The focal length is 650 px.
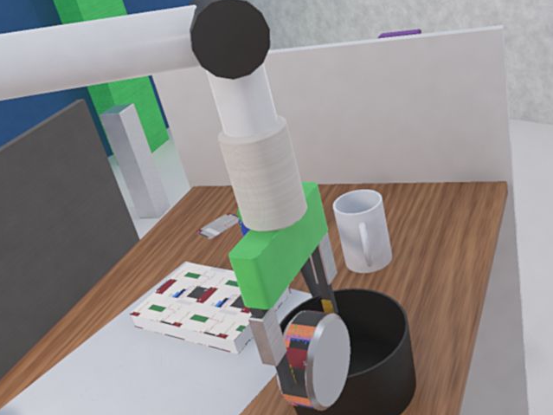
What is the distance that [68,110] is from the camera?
1.504 meters

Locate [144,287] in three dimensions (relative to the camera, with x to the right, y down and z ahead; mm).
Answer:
(-238, 144, 1191)

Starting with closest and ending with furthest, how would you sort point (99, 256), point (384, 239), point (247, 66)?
point (247, 66), point (384, 239), point (99, 256)

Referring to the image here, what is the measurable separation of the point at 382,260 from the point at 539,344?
47.88 inches

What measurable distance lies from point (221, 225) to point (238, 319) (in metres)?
0.363

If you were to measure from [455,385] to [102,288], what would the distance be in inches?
27.04

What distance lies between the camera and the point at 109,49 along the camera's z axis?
1.384 feet

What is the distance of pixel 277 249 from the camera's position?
49.6cm

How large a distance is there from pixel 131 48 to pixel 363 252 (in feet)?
2.248

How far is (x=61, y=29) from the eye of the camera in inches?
16.68

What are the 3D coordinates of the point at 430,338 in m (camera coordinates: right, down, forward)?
(0.213, 0.181, 0.892)

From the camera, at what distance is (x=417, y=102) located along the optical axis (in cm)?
120.2

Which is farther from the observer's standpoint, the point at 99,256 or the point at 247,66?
the point at 99,256

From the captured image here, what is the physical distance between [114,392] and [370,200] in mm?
494

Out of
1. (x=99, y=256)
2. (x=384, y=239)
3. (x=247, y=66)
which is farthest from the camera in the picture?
(x=99, y=256)

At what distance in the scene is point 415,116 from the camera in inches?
47.96

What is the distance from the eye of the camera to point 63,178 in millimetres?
1490

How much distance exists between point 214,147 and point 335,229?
383 mm

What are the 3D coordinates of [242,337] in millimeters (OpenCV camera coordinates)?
(-50, 192, 970)

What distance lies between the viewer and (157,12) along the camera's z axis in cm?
43.3

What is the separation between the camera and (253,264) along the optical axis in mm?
475
